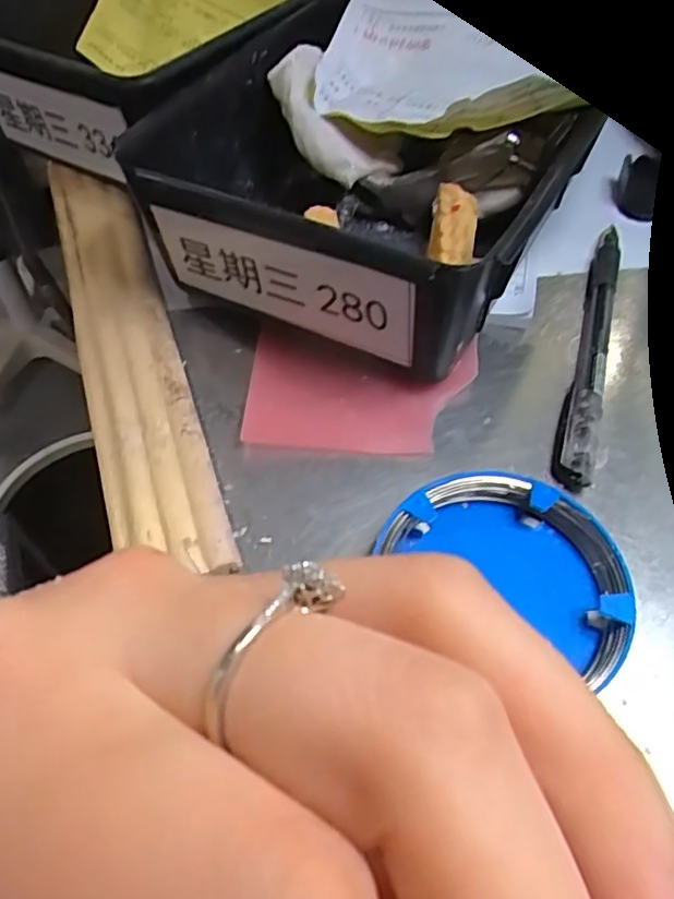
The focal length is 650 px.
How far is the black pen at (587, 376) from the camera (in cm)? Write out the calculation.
Edges: (612, 225), (568, 491)
Real size across the view ≈ 11.3 cm
Size in pixels = √((612 - 568)² + (491 - 225)²) = 270 px
Distance from the camera = focal length × real size / size in pixels = 650 × 11.3 / 270 = 27.2 cm
